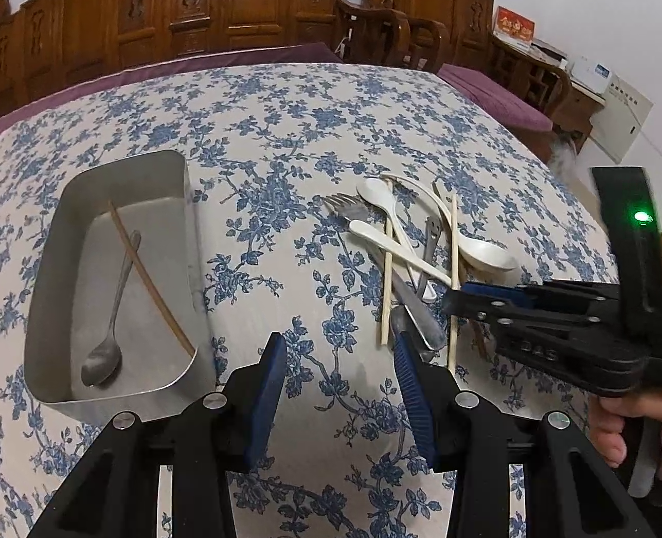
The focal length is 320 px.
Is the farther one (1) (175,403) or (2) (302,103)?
(2) (302,103)

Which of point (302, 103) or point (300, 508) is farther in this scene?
point (302, 103)

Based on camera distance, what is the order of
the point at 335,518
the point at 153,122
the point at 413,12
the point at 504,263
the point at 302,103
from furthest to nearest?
1. the point at 413,12
2. the point at 302,103
3. the point at 153,122
4. the point at 504,263
5. the point at 335,518

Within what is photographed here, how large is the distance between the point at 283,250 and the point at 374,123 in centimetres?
27.2

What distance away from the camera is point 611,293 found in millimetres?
143

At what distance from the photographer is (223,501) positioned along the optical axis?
0.048 metres

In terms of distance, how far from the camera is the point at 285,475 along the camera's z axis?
156 millimetres

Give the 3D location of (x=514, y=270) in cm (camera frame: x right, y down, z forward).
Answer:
(18.2, 0.3, 27.6)

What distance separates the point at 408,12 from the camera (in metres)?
1.021

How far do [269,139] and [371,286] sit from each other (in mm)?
232

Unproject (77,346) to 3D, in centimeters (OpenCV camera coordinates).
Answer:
(-19.1, 6.0, 17.6)

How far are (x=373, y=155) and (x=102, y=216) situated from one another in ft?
1.023

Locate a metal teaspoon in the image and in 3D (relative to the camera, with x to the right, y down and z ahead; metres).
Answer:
[102, 362], at (-0.151, 0.062, 0.162)

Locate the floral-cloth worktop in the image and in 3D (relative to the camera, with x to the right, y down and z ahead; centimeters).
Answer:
(290, 143), at (-4.9, -14.9, 35.6)

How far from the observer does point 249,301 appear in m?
0.225

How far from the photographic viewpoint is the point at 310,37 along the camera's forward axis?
1011mm

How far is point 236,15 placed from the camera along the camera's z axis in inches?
34.30

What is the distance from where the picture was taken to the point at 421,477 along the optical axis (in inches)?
6.34

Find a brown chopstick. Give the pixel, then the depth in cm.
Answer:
(149, 283), 21.7 cm

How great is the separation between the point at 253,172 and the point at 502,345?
28.0cm
